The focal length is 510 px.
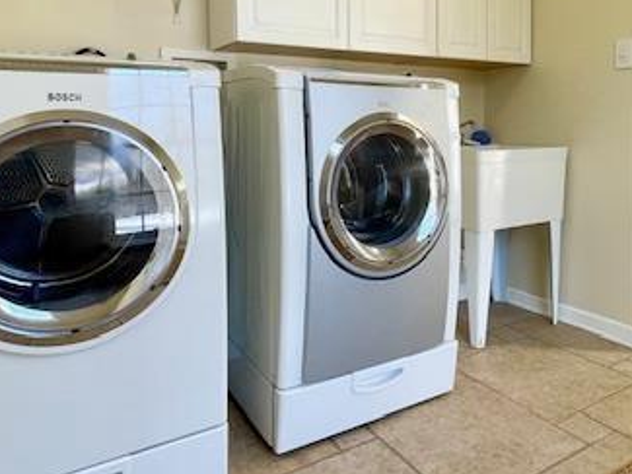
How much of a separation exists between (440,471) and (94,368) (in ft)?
2.95

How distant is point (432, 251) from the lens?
157cm

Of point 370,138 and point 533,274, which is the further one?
point 533,274

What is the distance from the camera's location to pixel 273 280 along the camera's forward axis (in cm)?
141

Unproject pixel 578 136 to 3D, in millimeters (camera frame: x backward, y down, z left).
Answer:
(-2120, -448, -1164)

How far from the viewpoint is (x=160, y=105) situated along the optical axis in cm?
111

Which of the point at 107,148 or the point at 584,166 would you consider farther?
the point at 584,166

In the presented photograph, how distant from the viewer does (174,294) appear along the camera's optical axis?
3.90ft

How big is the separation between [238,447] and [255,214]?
674mm

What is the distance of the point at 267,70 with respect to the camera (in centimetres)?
133

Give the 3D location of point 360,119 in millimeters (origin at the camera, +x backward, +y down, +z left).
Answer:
(-1377, -334, -129)

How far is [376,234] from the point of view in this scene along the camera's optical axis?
5.15ft

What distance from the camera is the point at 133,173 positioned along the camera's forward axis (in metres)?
1.13

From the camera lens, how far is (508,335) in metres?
2.23

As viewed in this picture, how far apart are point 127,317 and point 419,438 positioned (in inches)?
35.9

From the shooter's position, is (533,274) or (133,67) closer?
(133,67)

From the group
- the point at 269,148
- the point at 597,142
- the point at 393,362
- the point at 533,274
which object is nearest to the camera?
the point at 269,148

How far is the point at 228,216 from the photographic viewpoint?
1673 millimetres

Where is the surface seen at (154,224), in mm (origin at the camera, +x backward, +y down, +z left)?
(-1156, -38, 348)

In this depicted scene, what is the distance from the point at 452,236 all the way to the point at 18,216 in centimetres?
115

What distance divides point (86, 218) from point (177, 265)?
213 millimetres

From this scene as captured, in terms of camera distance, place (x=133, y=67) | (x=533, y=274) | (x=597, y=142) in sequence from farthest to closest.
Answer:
(x=533, y=274), (x=597, y=142), (x=133, y=67)

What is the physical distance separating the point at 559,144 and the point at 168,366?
1.89 metres
